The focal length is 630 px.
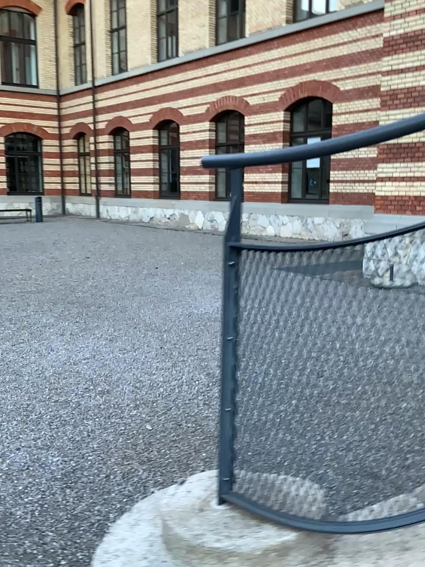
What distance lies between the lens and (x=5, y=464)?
345 cm

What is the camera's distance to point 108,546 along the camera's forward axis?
160 cm

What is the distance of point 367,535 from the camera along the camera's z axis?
59.1 inches

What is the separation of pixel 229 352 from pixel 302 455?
30cm

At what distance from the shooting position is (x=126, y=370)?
4.90 meters

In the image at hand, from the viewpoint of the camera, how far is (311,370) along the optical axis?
1.44m

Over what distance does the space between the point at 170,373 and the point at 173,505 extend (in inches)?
126

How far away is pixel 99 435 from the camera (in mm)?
3803

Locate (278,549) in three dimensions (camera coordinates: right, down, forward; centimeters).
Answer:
(16, 63, 148)

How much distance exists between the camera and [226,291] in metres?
1.48

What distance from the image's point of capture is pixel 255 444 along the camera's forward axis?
5.08ft

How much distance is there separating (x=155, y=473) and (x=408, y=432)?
2.20m

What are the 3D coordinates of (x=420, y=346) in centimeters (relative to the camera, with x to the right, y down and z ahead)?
(45, 14, 136)

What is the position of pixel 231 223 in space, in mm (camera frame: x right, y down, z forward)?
(45, -140, 1465)

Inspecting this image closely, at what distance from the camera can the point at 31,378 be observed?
479 centimetres
